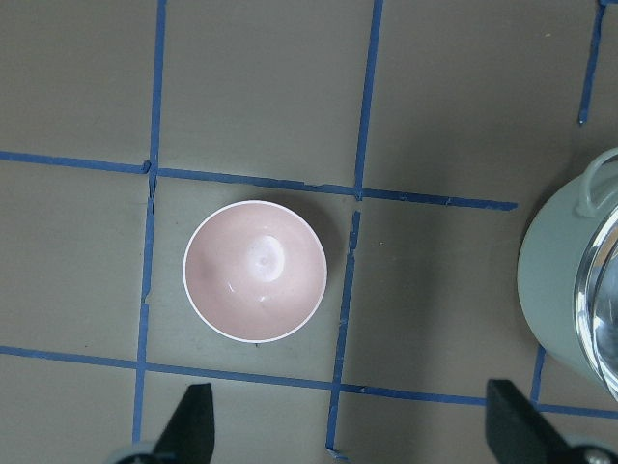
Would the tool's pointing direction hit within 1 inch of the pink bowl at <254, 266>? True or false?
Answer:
false
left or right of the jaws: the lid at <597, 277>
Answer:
right
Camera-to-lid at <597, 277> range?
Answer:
~15.7 inches
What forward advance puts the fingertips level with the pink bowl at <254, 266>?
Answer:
~14.1 inches
